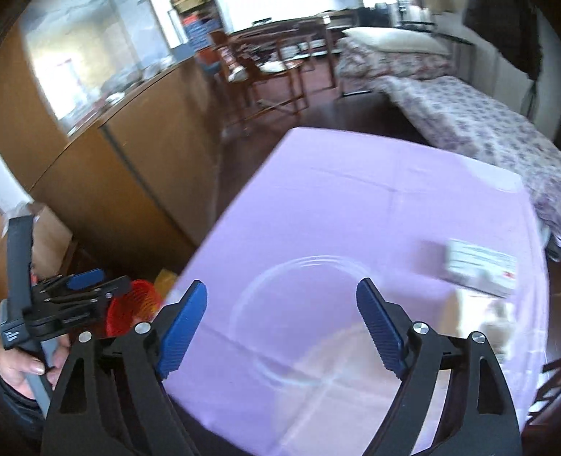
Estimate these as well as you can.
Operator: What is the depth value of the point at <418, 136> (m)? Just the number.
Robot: 1.068
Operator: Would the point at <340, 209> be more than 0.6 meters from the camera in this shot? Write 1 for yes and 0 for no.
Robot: 0
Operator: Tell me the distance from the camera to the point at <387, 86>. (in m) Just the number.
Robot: 0.898
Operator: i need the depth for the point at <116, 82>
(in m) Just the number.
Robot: 0.657
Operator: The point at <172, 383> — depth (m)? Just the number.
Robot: 0.183
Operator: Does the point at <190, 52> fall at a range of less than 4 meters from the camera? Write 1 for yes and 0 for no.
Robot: 1
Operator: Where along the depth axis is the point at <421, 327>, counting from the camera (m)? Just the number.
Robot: 0.067
